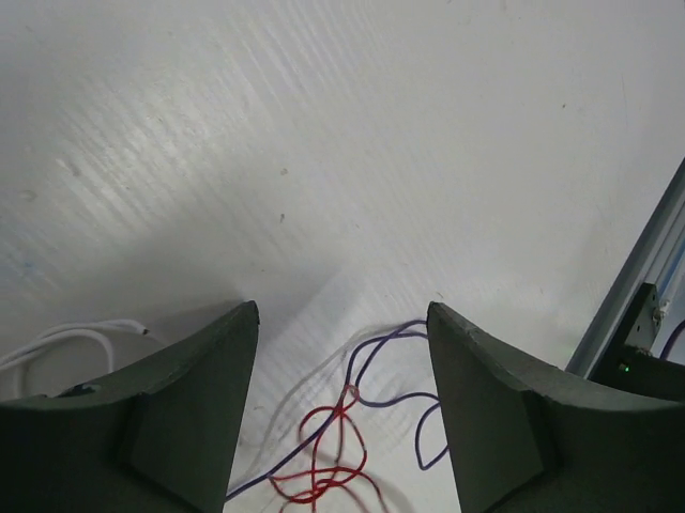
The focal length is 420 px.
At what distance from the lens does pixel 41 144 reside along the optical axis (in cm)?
10.7

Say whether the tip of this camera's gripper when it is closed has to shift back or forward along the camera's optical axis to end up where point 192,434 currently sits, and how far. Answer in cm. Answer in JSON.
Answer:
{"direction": "back", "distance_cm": 6.1}

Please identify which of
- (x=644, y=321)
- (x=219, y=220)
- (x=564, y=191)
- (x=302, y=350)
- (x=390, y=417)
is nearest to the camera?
(x=219, y=220)

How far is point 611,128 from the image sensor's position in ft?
1.020

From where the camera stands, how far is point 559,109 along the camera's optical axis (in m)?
0.261

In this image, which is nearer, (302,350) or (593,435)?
(593,435)

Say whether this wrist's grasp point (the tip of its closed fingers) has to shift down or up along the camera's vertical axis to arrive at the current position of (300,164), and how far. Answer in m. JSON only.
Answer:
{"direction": "up", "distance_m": 0.054}

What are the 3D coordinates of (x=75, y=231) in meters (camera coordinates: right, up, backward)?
(-0.075, 0.009, -0.115)

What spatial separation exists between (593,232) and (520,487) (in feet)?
0.988

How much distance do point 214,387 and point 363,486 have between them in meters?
0.136

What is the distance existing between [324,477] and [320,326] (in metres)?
0.072

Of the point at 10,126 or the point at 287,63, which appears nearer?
the point at 10,126

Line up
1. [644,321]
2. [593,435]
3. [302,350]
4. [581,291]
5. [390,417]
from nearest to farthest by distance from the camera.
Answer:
[593,435]
[302,350]
[390,417]
[581,291]
[644,321]

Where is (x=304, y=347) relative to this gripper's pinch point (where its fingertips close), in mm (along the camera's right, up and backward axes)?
(-15, -17, -20)

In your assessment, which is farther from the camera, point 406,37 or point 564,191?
point 564,191

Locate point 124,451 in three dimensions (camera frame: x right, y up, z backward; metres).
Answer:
(-0.033, -0.028, -0.062)

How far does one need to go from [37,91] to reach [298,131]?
0.077m

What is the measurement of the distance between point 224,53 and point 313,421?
0.144 meters

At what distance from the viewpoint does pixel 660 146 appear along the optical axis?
379mm

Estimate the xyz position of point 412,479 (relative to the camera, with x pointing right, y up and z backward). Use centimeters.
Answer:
(3.7, -11.9, -22.9)

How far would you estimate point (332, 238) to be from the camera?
6.66 inches

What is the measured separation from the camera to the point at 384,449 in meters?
0.210

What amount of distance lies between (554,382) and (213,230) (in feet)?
0.355

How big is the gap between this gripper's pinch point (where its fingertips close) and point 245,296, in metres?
0.034

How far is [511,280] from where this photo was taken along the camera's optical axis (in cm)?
25.7

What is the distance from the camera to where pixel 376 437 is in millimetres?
205

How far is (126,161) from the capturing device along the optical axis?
0.120 metres
